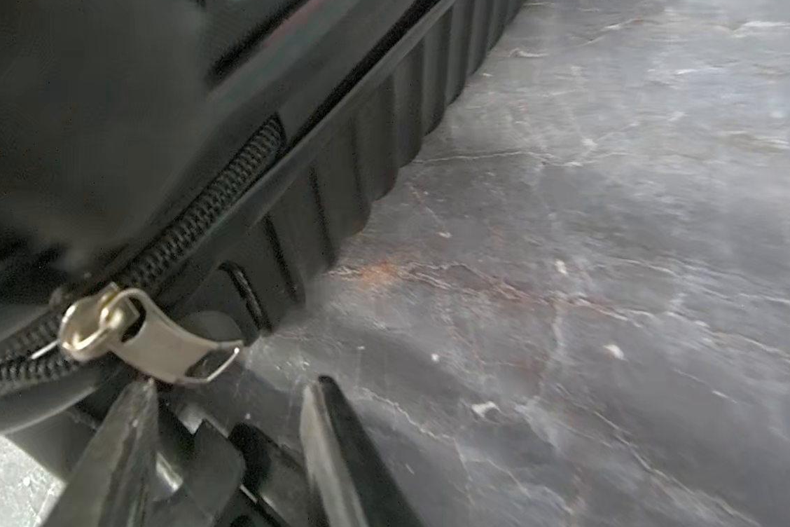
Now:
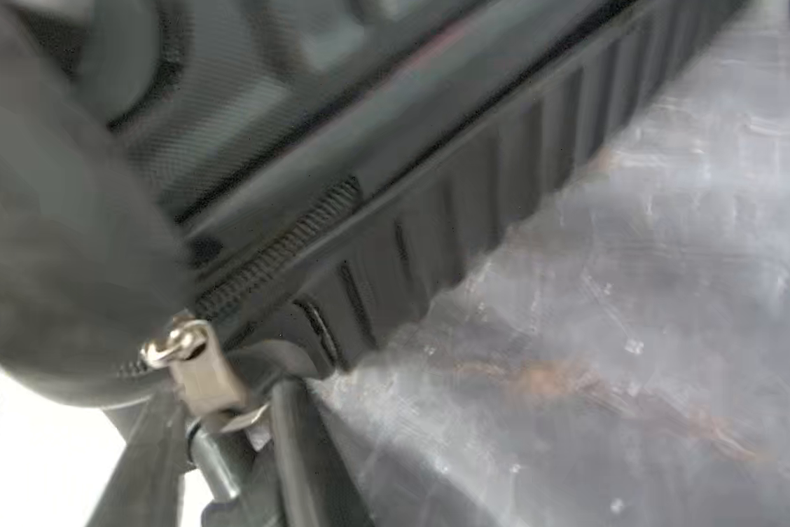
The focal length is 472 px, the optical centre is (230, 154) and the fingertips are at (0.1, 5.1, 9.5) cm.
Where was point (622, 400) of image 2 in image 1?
[437, 274]
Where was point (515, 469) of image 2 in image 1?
[362, 347]
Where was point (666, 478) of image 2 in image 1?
[468, 327]
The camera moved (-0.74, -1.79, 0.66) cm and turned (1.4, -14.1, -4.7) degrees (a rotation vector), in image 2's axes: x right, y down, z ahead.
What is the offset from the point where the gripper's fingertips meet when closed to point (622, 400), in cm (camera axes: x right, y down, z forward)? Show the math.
Same point in image 1: (437, 274)
Lens distortion: small, but non-square pixels can throw off triangulation
Depth by eye: about 15.6 cm
Right of the camera: about 13.0 cm
Down from the camera: about 7.6 cm
Offset = (right, down, depth) - fingertips = (13.0, 7.6, 15.6) - (0.1, 5.1, 9.5) = (12.9, 2.5, 6.1) cm
Would closing now pinch that exact spot? no
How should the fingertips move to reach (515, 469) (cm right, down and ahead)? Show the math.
Same point in image 1: (362, 347)
Lens distortion: small, but non-square pixels can throw off triangulation
Depth by eye: about 15.5 cm
Right of the camera: about 9.4 cm
Down from the camera: about 9.7 cm
Offset = (right, down, depth) - fingertips = (9.4, 9.7, 15.5) - (0.1, 5.1, 9.5) = (9.3, 4.6, 6.0) cm
Would closing now pinch that exact spot? no
